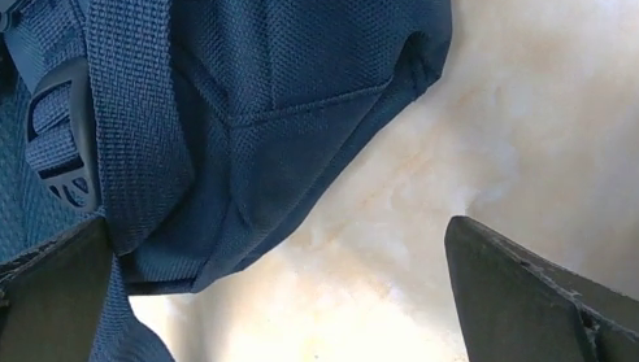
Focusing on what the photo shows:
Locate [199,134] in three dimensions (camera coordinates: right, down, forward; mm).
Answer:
(-28, -11, 128)

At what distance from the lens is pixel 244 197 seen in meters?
0.132

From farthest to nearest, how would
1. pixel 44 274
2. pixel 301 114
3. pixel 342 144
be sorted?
pixel 342 144 → pixel 301 114 → pixel 44 274

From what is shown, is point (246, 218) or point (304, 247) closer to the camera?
point (246, 218)

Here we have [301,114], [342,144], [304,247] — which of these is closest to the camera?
[301,114]

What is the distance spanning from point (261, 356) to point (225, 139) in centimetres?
10.5

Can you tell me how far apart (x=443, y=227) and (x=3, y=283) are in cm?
11.3

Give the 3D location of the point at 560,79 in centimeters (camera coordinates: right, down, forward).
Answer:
(6.0, -2.6, 14.2)

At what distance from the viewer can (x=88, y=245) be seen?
5.02 inches

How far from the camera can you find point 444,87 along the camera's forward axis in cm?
15.7

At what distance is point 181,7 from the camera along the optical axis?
0.117m

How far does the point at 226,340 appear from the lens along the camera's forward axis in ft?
0.689

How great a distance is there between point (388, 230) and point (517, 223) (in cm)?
3.7

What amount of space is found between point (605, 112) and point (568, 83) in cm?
1.1

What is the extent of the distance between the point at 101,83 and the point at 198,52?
23 millimetres

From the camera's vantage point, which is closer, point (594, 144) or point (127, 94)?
point (127, 94)

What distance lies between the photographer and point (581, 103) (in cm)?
14.1

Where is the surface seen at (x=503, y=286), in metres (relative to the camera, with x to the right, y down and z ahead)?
(0.036, 0.021, 0.114)

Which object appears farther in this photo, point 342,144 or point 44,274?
point 342,144

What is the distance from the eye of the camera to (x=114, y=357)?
17.5 cm

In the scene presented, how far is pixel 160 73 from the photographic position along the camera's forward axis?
11.6 cm

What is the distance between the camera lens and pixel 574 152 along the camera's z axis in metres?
0.143

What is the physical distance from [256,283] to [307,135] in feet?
0.282
